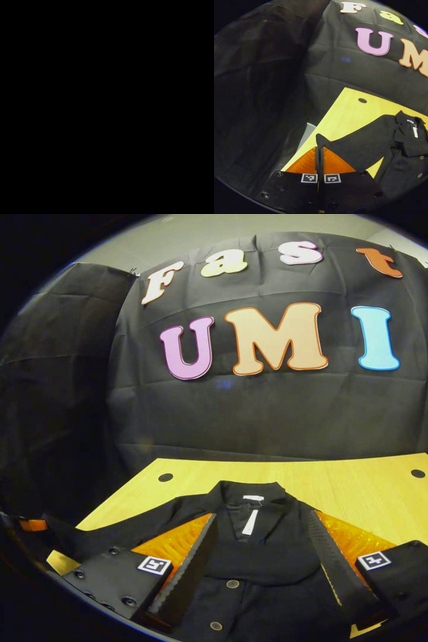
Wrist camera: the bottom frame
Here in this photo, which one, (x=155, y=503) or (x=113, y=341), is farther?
(x=113, y=341)

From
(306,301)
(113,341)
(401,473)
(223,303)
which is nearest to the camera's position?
(401,473)

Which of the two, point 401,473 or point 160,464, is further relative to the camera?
point 160,464

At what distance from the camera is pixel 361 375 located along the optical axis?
1.673 feet

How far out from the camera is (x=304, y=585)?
0.589 feet

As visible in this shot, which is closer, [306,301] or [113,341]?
[306,301]

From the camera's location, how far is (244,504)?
44.2 cm

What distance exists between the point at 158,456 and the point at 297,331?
92.5 centimetres

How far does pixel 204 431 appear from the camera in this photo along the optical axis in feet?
2.818

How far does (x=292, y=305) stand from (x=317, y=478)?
2.263 ft

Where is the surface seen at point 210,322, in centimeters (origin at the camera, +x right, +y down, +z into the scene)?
(-3.9, -49.3, 70.3)

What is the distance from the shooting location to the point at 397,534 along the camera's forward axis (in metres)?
0.198

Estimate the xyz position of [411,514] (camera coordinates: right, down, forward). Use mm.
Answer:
(432, 213, 224)

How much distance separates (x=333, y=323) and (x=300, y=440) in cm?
52.5

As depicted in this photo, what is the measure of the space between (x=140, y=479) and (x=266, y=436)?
0.527 meters

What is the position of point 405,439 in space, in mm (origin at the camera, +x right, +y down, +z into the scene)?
(689, 23, 458)

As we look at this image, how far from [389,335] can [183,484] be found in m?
0.937

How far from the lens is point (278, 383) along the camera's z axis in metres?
0.668

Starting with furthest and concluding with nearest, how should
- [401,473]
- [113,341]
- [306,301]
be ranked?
1. [113,341]
2. [306,301]
3. [401,473]

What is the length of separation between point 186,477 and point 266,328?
2.189 ft

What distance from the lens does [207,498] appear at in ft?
1.573

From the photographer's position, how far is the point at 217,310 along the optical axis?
0.676 metres

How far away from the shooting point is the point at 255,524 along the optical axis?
36.1 cm
